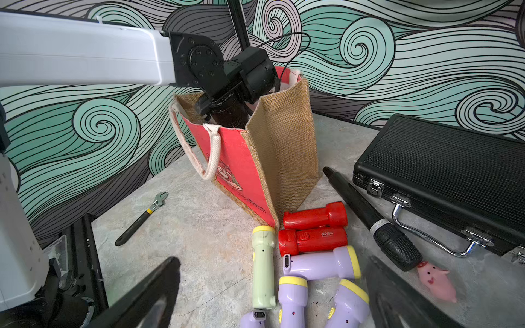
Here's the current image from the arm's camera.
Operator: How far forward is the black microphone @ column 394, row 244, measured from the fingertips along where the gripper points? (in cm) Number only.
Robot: 14.6
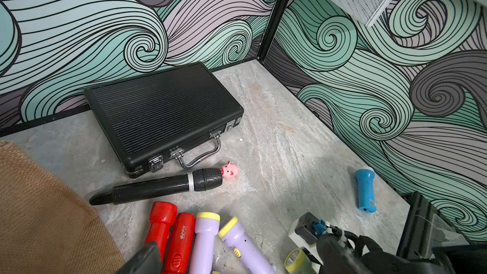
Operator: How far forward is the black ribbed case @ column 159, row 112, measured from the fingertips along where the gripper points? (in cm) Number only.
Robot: 32.1
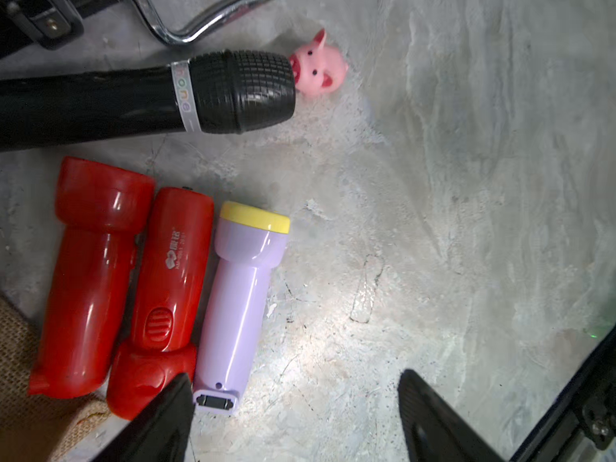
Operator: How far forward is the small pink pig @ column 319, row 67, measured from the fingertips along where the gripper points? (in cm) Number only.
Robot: 13.9
